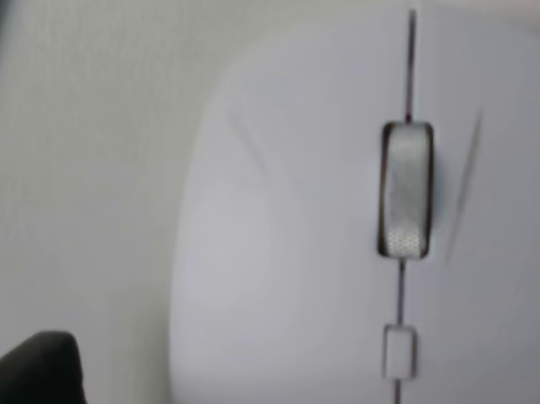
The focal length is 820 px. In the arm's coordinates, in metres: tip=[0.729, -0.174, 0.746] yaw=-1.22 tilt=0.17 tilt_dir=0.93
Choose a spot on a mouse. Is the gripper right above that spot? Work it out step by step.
Mouse: at (462, 343)
Where the gripper would land: (398, 346)
Gap right in the image ≈ 0.008 m
Gap up in the image ≈ 0.009 m
Image right, in the arm's axes = (cos(yaw), sin(yaw)) = (cos(-1.22), sin(-1.22)) = (0.344, -0.939)
Image up, in the arm's axes = (-sin(yaw), cos(yaw)) = (0.939, 0.344)
Move = gap right · image right + gap up · image up = 0.008 · (0.344, -0.939) + 0.009 · (0.939, 0.344) = (0.011, -0.004) m
Target = tip + move = (0.729, -0.174) + (0.011, -0.004) = (0.740, -0.178) m
Length of the move = √(0.011² + (-0.004)²) = 0.012 m
Lined up (within 0.02 m)? 0.012 < 0.02, so yes
